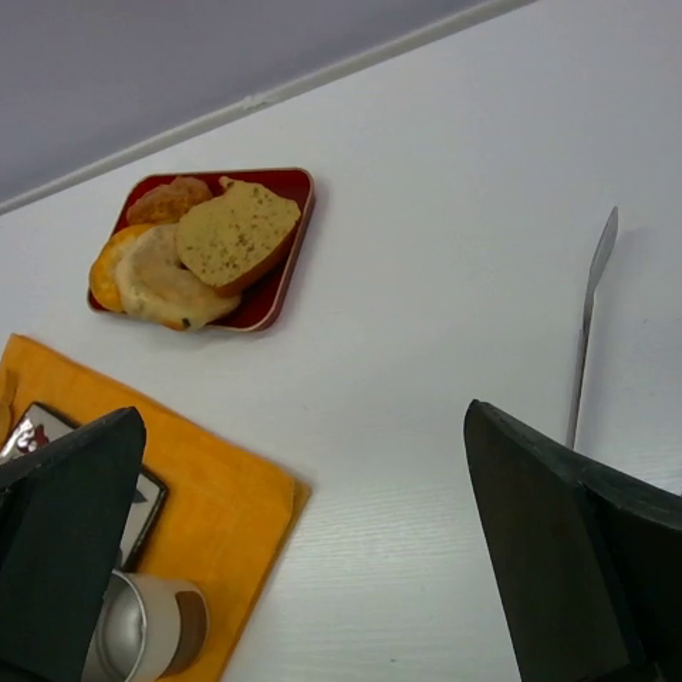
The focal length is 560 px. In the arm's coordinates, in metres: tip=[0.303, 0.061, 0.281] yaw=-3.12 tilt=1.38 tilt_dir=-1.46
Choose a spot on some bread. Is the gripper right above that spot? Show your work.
Bread: at (236, 235)
Spot straight below the gripper: (487, 544)
Gap right in the picture ≈ -0.166 m
Gap up in the picture ≈ 0.261 m
Picture right, in the arm's axes = (cos(yaw), sin(yaw)) = (cos(-3.12), sin(-3.12)) = (-1.000, -0.022)
Picture up, in the arm's axes = (-sin(yaw), cos(yaw)) = (0.022, -1.000)
Move = gap right × picture right + gap up × picture up = -0.166 × (-1.000, -0.022) + 0.261 × (0.022, -1.000) = (0.172, -0.257) m
New position = tip + move = (0.303, 0.061) + (0.172, -0.257) = (0.475, -0.196) m
Length of the move = √(0.172² + (-0.257)²) = 0.309 m
Lined up (within 0.02 m)? 0.309 ≥ 0.02, so no
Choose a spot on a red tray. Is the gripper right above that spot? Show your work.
Red tray: at (257, 311)
Spot straight below the gripper: (487, 544)
Gap right in the picture ≈ -0.167 m
Gap up in the picture ≈ 0.204 m
Picture right, in the arm's axes = (cos(yaw), sin(yaw)) = (cos(-3.12), sin(-3.12)) = (-1.000, -0.022)
Picture up, in the arm's axes = (-sin(yaw), cos(yaw)) = (0.022, -1.000)
Move = gap right × picture right + gap up × picture up = -0.167 × (-1.000, -0.022) + 0.204 × (0.022, -1.000) = (0.171, -0.200) m
New position = tip + move = (0.303, 0.061) + (0.171, -0.200) = (0.474, -0.139) m
Length of the move = √(0.171² + (-0.200)²) = 0.263 m
Lined up (within 0.02 m)? 0.263 ≥ 0.02, so no
